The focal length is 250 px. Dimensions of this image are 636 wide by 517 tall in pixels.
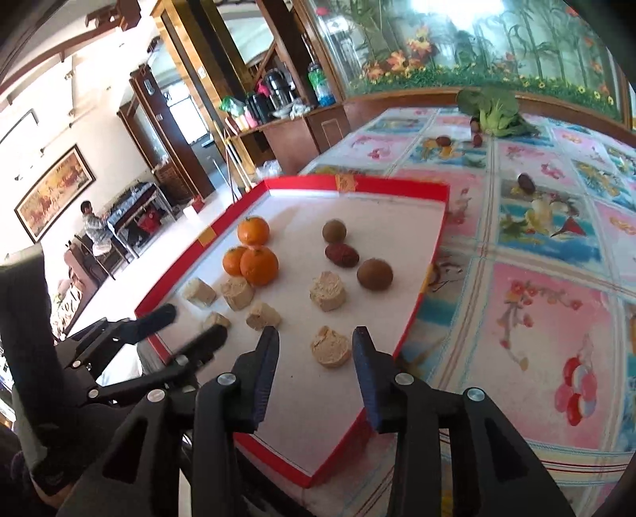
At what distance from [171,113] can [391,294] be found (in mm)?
3975

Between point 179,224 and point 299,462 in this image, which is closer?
point 299,462

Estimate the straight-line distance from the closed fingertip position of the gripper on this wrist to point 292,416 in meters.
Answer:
0.058

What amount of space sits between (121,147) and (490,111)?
534.5 cm

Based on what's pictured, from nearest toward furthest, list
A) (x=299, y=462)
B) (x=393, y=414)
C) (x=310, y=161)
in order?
(x=393, y=414) < (x=299, y=462) < (x=310, y=161)

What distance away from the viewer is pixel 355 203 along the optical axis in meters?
0.272

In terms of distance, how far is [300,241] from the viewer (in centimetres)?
25.2

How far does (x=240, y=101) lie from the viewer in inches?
66.09

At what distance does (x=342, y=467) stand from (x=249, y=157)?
2.209m

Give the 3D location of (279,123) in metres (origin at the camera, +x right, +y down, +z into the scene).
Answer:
(-0.239, -0.966, 1.406)

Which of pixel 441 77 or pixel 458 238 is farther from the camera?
pixel 441 77

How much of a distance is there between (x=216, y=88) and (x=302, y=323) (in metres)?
2.184

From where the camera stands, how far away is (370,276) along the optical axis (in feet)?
0.566

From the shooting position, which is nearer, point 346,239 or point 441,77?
point 346,239

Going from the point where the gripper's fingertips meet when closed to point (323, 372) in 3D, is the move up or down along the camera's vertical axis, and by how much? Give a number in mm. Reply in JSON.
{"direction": "down", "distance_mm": 30}

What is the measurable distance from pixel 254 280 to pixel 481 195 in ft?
0.839

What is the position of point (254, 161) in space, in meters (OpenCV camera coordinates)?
(-0.534, -0.954, 1.979)

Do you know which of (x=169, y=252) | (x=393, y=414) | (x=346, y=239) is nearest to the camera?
(x=393, y=414)

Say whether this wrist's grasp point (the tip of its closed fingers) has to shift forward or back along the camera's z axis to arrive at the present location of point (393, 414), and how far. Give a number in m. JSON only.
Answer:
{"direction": "back", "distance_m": 0.066}

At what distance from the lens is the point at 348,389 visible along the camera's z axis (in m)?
0.135

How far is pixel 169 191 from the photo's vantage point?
3639mm

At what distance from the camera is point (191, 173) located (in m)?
3.133

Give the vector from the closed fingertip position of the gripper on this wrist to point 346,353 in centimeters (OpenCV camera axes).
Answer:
(1.8, 1.6, 1.5)

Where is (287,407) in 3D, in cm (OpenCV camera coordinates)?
(-1.8, 8.8, 13.8)

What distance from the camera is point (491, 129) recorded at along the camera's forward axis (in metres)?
0.302

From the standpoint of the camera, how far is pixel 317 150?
4.755 ft

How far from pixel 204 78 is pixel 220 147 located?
0.716 m
